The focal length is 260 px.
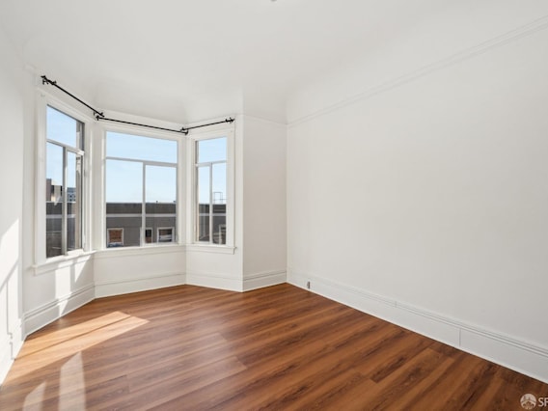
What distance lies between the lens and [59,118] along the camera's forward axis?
3.37 m

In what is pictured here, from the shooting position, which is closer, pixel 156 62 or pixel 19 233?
pixel 19 233

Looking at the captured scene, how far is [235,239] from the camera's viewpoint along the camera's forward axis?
4.27 metres

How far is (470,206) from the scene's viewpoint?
8.04 feet

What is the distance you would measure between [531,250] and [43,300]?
493 cm

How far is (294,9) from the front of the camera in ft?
8.45

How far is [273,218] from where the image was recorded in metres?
4.54

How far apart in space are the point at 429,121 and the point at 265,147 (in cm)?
248

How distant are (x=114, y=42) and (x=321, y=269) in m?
3.99

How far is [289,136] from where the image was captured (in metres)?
4.64

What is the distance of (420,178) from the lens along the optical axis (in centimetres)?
284

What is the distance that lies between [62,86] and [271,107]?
2.86 meters

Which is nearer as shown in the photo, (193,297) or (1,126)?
(1,126)

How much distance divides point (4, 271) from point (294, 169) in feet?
12.2

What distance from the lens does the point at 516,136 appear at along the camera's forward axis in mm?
2177

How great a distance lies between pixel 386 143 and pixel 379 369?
2.40 meters

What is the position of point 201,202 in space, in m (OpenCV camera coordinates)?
(-1.31, -0.06, 4.68)

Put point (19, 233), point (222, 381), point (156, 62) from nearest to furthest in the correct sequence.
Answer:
point (222, 381)
point (19, 233)
point (156, 62)

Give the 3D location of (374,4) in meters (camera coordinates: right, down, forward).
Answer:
(0.98, -1.94, 2.50)

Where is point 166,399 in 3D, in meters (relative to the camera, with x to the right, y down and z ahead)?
(-0.76, 1.37, 1.84)

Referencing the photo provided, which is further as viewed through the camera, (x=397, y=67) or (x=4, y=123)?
(x=397, y=67)

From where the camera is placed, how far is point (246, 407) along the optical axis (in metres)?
1.76

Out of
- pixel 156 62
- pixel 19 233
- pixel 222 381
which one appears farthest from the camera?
pixel 156 62
